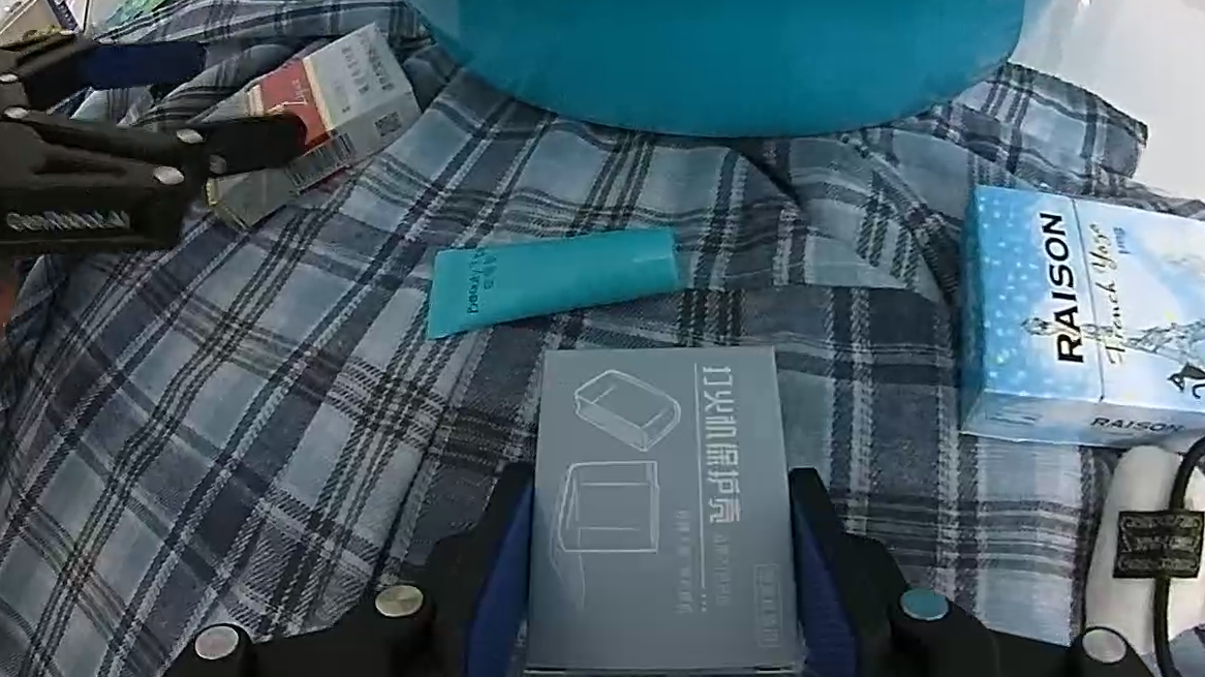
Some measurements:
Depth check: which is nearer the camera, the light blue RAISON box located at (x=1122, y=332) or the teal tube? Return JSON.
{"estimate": "light blue RAISON box"}
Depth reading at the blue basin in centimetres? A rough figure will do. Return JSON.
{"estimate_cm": 14}
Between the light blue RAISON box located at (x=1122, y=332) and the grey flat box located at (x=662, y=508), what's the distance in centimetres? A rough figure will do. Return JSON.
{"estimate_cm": 10}
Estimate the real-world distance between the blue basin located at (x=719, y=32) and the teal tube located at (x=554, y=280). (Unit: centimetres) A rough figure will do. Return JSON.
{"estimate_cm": 8}
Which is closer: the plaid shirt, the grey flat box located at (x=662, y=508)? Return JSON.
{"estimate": "grey flat box"}
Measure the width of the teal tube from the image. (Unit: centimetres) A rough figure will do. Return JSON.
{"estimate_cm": 2}
